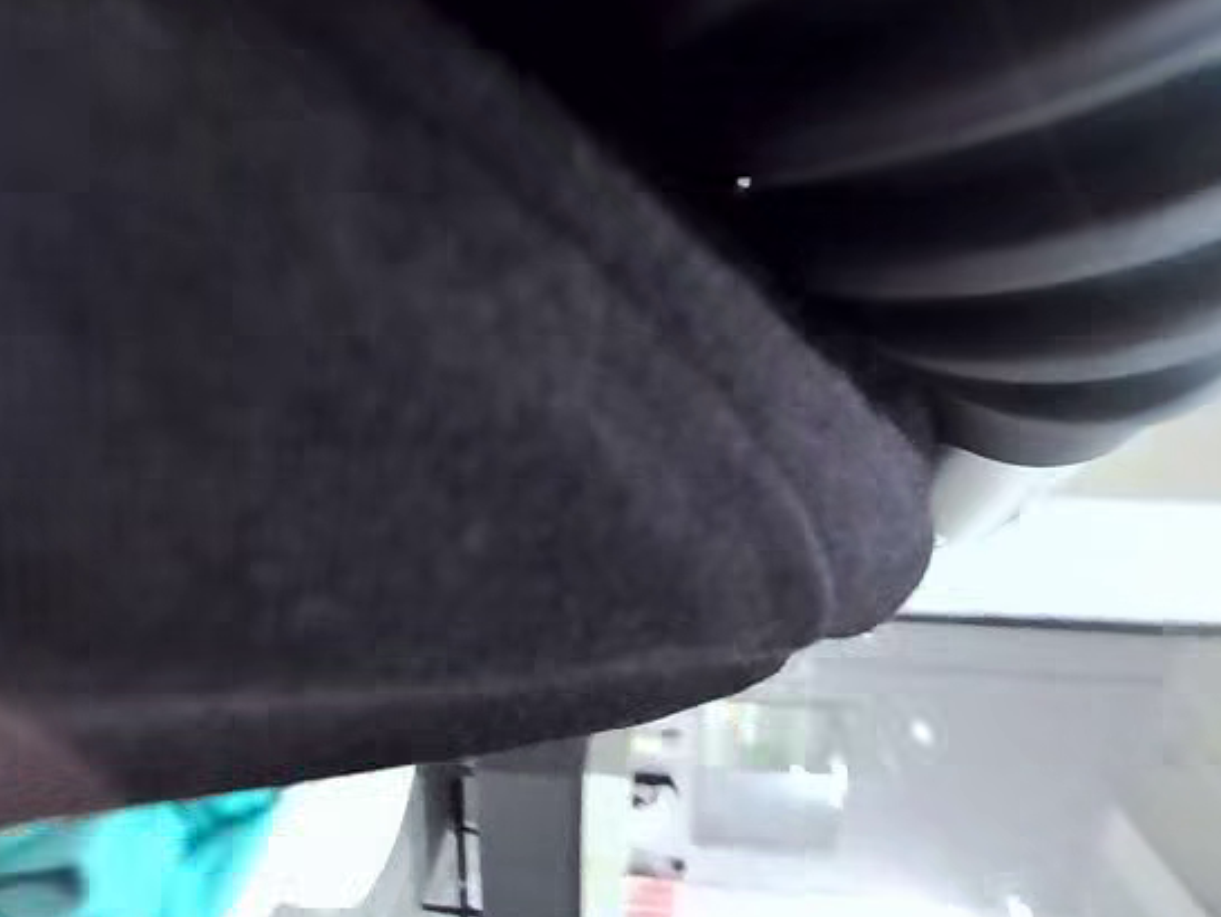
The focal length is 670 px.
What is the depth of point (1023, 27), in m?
0.046
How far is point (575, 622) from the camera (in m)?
0.075
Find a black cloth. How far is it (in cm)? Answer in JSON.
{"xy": [376, 443], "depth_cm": 6.0}
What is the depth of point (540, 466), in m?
0.066
